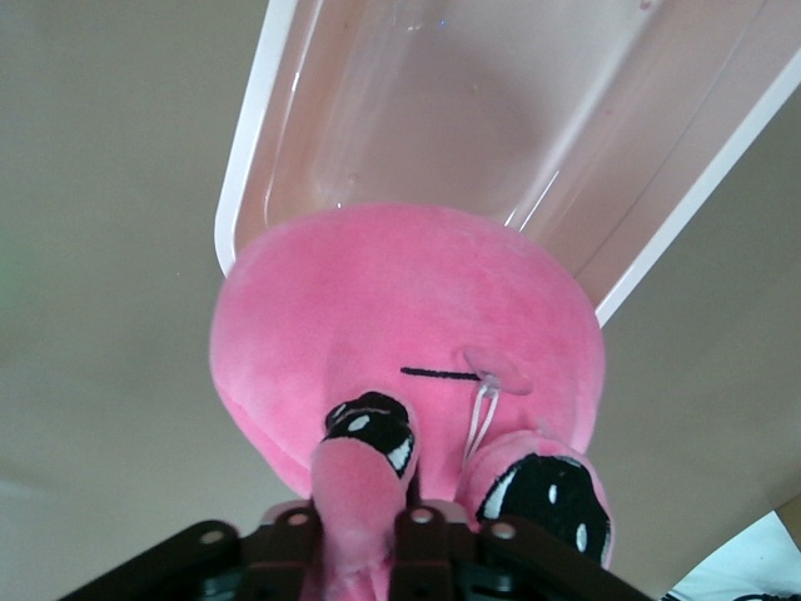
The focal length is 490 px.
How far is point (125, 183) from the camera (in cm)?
41.7
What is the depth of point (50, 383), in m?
0.543
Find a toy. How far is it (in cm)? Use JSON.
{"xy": [404, 349], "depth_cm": 17.8}
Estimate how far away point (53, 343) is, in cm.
51.3
